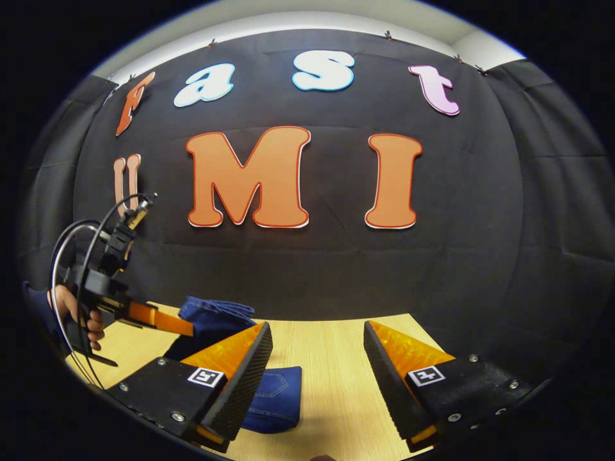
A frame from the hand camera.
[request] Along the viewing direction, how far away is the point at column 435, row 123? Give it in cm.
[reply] 43.6 centimetres.
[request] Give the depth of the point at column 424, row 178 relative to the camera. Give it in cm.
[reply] 48.1 centimetres.
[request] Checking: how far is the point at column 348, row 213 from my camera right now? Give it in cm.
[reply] 50.3 centimetres.
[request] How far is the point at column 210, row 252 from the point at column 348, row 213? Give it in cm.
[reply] 39.8 centimetres.
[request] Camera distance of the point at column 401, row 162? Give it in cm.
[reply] 46.9 centimetres.
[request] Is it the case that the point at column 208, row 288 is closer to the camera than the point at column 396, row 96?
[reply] No.
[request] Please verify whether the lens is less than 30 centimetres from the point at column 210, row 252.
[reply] No.
